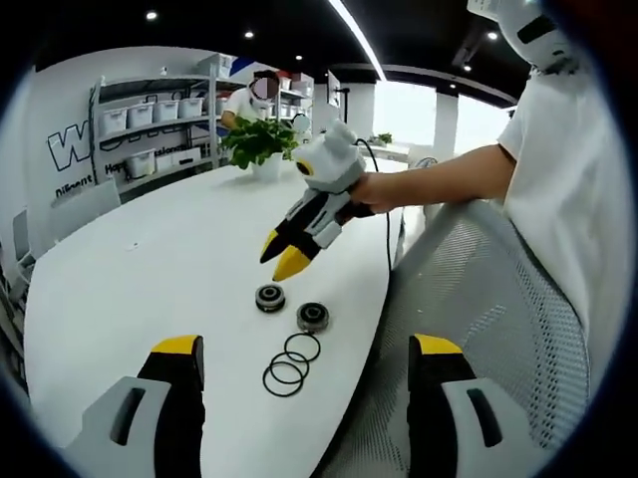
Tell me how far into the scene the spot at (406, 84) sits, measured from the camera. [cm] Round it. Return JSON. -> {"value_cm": 404}
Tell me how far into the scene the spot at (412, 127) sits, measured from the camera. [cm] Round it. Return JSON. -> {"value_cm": 453}
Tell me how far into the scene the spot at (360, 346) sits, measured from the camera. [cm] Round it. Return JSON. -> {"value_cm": 24}
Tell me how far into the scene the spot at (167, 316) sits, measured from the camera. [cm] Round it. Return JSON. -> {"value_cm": 25}
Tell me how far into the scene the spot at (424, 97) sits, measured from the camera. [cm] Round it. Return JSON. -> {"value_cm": 403}
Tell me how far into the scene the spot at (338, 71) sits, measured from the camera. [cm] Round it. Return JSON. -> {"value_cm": 436}
